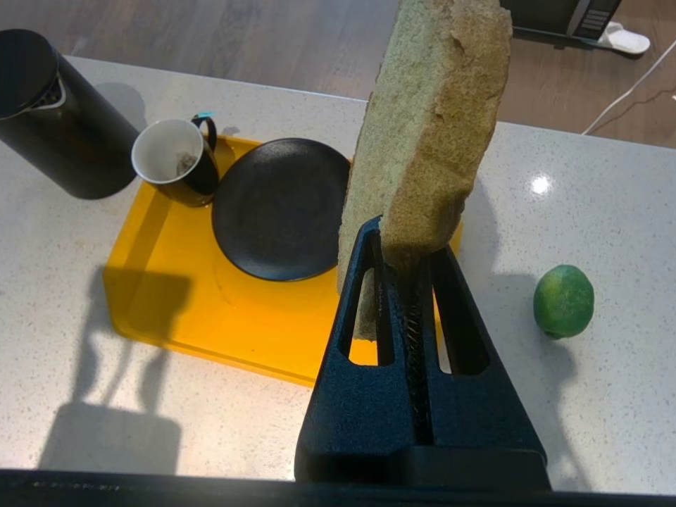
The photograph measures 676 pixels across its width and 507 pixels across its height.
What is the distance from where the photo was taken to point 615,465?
0.483 m

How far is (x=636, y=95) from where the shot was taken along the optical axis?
65.07 inches

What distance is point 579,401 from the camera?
507 millimetres

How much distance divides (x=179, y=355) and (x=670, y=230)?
642 mm

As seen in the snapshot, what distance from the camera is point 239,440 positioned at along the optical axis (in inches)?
20.96

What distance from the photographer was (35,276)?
24.82 inches

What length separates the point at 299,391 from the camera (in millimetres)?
544

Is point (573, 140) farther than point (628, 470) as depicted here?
Yes

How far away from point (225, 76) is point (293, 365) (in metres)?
1.454

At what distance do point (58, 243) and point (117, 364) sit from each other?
0.663ft

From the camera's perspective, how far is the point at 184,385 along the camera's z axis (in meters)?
0.560

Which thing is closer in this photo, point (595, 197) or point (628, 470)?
point (628, 470)

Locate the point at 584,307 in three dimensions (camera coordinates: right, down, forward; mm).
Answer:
(268, 59, 483)

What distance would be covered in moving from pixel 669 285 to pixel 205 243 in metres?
0.594

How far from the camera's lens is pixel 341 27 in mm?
1786

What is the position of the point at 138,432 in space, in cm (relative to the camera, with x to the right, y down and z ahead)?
(-23.9, 21.5, 54.8)

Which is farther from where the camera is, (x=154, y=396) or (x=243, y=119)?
(x=243, y=119)

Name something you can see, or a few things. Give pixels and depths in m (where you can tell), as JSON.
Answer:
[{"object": "bread", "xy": [427, 127]}, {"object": "lime", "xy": [563, 301], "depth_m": 0.488}]
